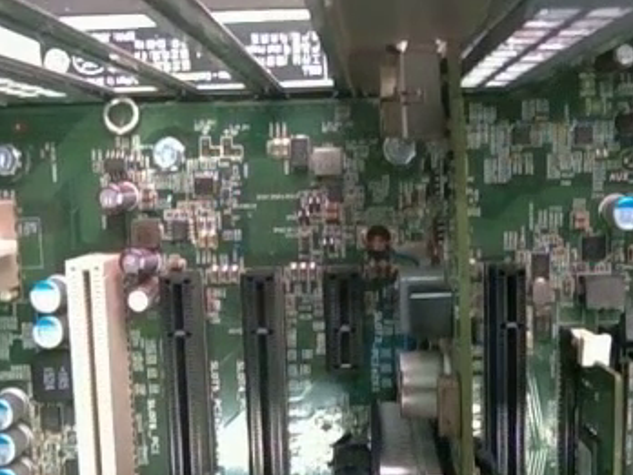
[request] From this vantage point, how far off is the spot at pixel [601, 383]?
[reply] Depth: 15.8 centimeters.
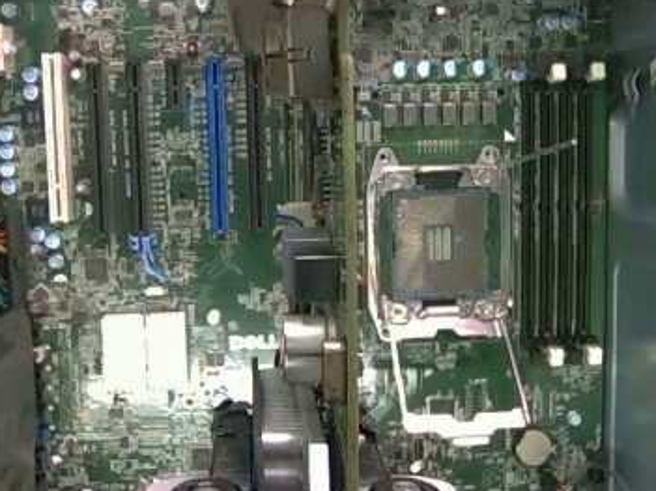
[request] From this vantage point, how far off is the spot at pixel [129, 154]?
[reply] Depth: 37.3 centimeters.
